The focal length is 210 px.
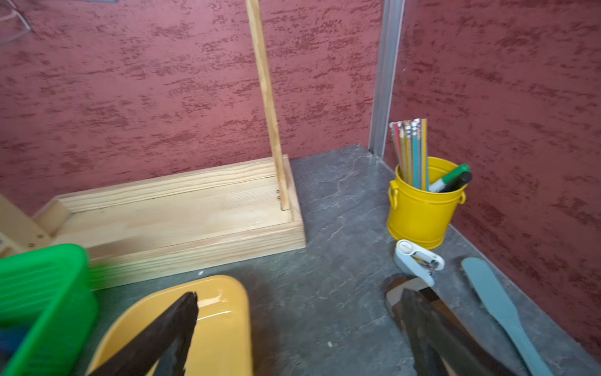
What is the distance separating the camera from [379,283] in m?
0.319

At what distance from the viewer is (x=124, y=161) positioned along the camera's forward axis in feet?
1.700

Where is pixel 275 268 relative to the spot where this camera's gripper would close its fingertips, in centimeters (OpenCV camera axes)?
(-3.6, 8.3, 26.0)

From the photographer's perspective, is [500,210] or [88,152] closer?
[500,210]

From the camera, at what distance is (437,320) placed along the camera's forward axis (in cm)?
7.6

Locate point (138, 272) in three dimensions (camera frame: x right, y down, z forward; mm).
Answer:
(-262, 136, 348)

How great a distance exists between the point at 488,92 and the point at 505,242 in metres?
0.226

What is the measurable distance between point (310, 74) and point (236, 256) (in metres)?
0.412

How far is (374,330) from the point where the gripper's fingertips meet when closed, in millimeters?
239

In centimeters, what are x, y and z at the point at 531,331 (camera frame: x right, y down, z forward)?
(27.9, 16.3, 24.9)

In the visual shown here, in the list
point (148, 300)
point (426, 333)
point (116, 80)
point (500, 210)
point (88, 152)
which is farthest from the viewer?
point (88, 152)

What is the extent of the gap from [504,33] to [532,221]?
250mm

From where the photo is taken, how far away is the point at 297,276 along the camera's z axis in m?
0.341

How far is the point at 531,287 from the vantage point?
1.035 ft

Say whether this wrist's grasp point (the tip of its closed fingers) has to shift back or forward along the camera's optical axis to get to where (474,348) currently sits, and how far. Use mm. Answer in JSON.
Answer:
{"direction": "back", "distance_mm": 29}

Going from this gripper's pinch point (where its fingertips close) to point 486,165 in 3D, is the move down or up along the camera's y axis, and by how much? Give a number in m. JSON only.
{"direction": "up", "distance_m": 0.079}

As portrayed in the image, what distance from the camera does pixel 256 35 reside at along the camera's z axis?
0.934 feet

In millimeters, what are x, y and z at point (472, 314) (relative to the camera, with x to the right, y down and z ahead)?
(223, 154, 267)

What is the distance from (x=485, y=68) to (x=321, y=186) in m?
0.346

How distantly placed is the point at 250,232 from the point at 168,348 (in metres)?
0.279

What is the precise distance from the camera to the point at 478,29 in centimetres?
32.2

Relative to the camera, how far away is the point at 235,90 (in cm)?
48.8

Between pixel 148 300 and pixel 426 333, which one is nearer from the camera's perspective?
pixel 426 333

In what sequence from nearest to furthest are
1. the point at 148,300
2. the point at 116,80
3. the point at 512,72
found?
the point at 148,300 → the point at 512,72 → the point at 116,80

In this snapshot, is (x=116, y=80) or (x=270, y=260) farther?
(x=116, y=80)

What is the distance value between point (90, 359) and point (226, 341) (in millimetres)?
178

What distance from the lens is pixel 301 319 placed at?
0.955 ft
